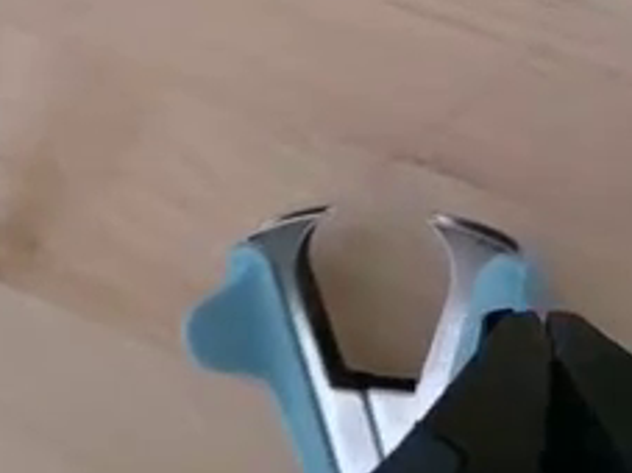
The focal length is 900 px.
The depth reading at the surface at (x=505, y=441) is 71 mm.
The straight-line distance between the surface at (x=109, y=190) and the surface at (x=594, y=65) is 93 mm.
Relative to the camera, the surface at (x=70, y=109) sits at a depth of 182 mm.
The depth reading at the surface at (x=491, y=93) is 158 mm.
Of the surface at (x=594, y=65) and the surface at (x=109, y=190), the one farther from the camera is the surface at (x=109, y=190).
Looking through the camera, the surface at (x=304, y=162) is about 167 mm away.
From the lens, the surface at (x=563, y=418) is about 82 mm away.
